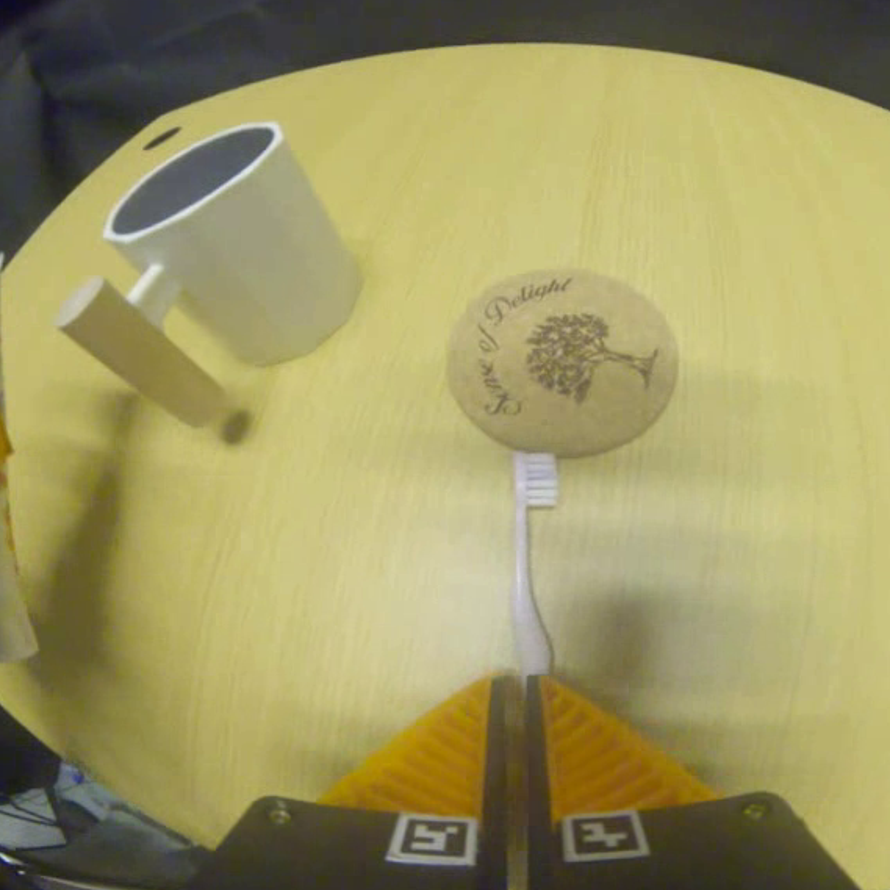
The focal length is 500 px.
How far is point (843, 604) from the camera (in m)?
0.137
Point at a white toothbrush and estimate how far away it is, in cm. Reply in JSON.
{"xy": [534, 465], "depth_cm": 15.4}
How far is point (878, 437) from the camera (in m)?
0.155
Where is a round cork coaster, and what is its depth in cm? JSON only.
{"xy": [560, 351], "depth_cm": 16.8}
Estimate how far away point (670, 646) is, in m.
0.138
